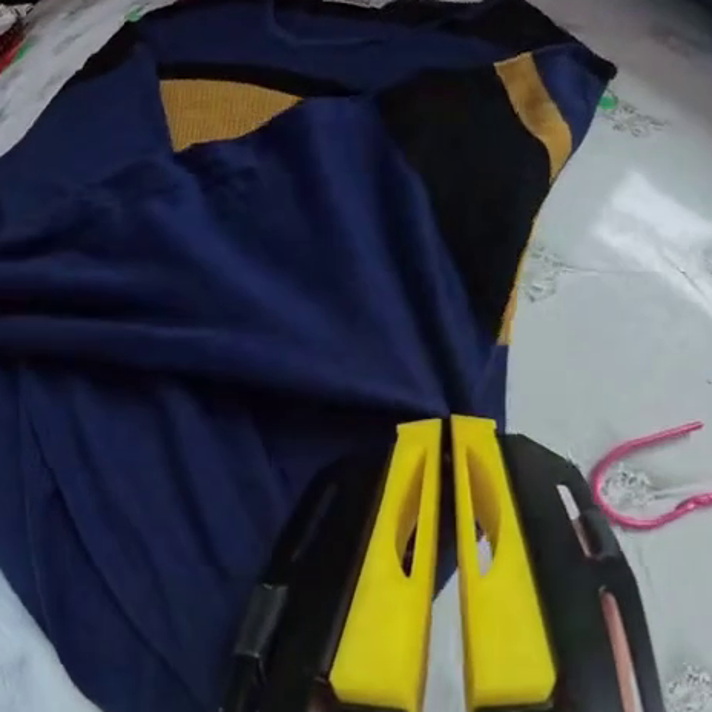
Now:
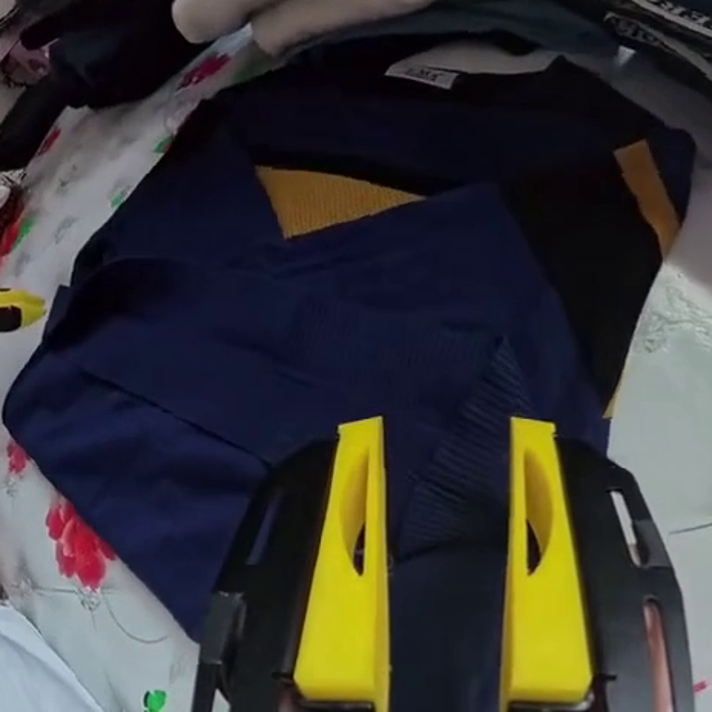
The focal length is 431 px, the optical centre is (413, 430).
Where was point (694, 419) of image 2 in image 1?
[673, 191]
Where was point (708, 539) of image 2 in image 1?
[690, 286]
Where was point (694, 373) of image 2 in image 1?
[673, 160]
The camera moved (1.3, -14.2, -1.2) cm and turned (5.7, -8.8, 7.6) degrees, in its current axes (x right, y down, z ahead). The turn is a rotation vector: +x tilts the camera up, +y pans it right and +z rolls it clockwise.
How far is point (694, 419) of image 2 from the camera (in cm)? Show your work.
In image 1: (673, 191)
Lens distortion: too large to triangulate
Depth ≈ 21.5 cm
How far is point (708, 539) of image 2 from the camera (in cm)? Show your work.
In image 1: (690, 286)
Lens distortion: too large to triangulate
Depth ≈ 20.0 cm
